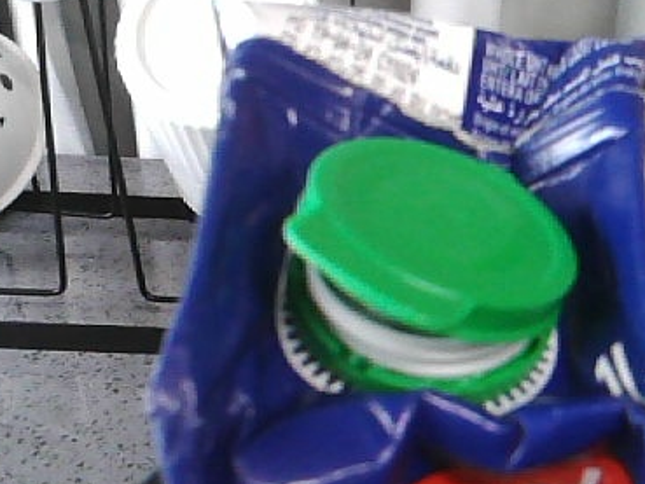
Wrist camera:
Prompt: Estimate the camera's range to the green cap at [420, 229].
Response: ~7.9 centimeters

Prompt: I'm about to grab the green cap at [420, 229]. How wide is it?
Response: ~2.5 centimeters

